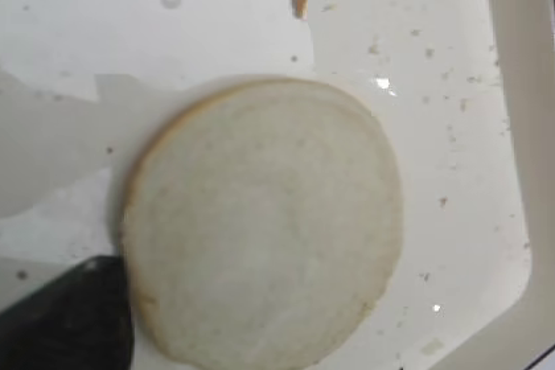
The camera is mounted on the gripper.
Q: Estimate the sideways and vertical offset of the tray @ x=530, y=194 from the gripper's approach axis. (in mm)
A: Right by 67 millimeters and down by 48 millimeters
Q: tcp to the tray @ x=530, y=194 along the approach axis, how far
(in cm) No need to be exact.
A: 15 centimeters
